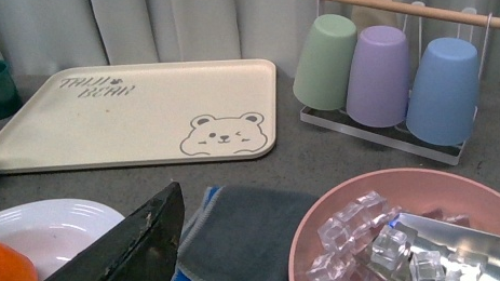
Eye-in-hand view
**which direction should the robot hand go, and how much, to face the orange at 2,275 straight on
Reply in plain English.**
26.8 cm left and 23.4 cm down in the end effector's frame.

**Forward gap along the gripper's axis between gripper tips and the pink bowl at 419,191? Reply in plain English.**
It's 22.0 cm.

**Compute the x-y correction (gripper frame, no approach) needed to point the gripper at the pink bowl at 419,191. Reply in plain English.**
The in-plane displacement from the gripper axis to the pink bowl at 419,191 amounts to 8.5 cm right and 20.1 cm down.

